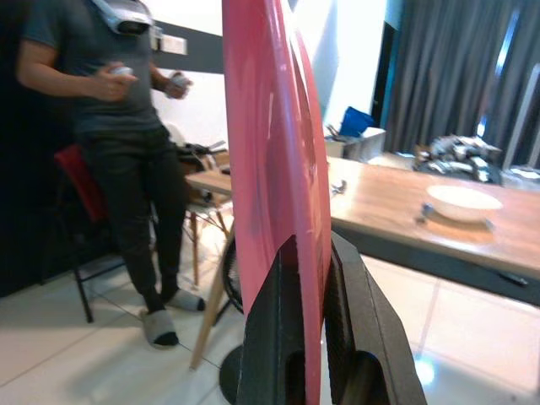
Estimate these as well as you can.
How far apart are the point at <193, 380> and the point at <445, 202> in real space, point to point?
=> 0.903 m.
Say whether the point at <274, 51> is located less than 0.2 m from the camera that shot this. Write 1 for yes and 0 for no.
=> 1
Could you check if the point at <88, 26> is closer to the camera than 0.7 m? Write 1 for yes and 0 for no.
=> 0
When you look at this picture and think about how far things are from the camera, which would you say is nearer, the point at <445, 202> or the point at <310, 391>?
=> The point at <310, 391>.
Where along the depth axis is the point at <510, 254>, counting from the camera?
=> 0.610 m.
What depth does the camera see the point at <112, 89> at?
=> 0.952 m.
Let me know whether the point at <193, 380> is farther from the camera than 0.56 m. Write 1 for yes and 0 for no.
=> 1
